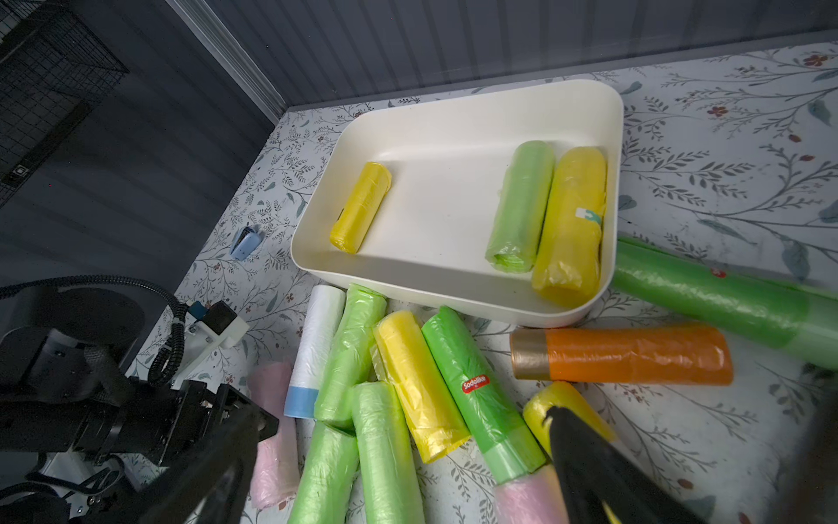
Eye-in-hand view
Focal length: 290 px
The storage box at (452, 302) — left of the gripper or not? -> no
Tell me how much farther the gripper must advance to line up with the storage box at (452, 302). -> About 0.17 meters along the axis.
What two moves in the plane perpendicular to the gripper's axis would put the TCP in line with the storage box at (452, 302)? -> Shift 0.04 meters to the right and 0.07 meters down.
